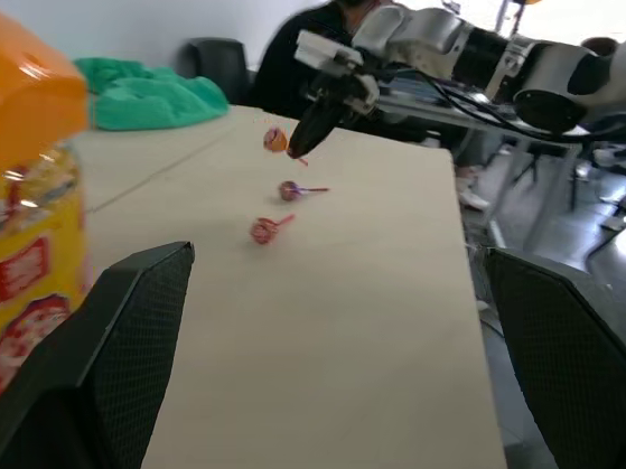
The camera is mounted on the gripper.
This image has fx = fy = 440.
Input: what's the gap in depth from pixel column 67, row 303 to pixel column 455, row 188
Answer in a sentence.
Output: Pixel column 455, row 188 is farther from the camera than pixel column 67, row 303 by 54 centimeters.
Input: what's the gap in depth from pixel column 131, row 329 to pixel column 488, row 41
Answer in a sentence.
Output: Pixel column 488, row 41 is farther from the camera than pixel column 131, row 329 by 32 centimeters.
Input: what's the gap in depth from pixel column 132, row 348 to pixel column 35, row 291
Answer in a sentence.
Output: Pixel column 35, row 291 is farther from the camera than pixel column 132, row 348 by 6 centimeters.
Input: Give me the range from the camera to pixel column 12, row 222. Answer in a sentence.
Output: In this image, the depth of pixel column 12, row 222 is roughly 12 centimeters.
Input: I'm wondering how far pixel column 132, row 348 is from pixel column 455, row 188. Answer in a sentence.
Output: A string stretched from pixel column 455, row 188 to pixel column 132, row 348 would measure 67 centimeters.
